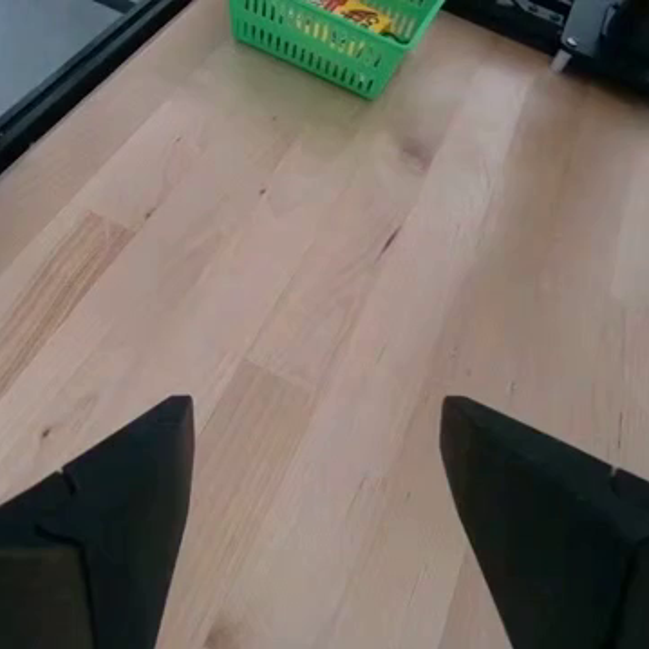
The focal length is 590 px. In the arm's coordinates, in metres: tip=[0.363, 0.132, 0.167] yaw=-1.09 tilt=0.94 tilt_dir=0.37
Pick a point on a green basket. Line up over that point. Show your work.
Green basket: at (311, 37)
Going straight down, the gripper lands at: (235, 579)
Gap right in the picture ≈ 0.041 m
Gap up in the picture ≈ 0.364 m
Picture right, in the arm's axes = (cos(yaw), sin(yaw)) = (cos(-1.09), sin(-1.09)) = (0.462, -0.887)
Picture up, in the arm's axes = (-sin(yaw), cos(yaw)) = (0.887, 0.462)
Move = gap right * picture right + gap up * picture up = 0.041 * (0.462, -0.887) + 0.364 * (0.887, 0.462) = (0.342, 0.132) m
Goal = tip + move = (0.363, 0.132) + (0.342, 0.132) = (0.705, 0.264) m
Distance to move = sqrt(0.342^2 + 0.132^2) = 0.367 m
Already lined up (within 0.02 m)? 0.367 >= 0.02, so no
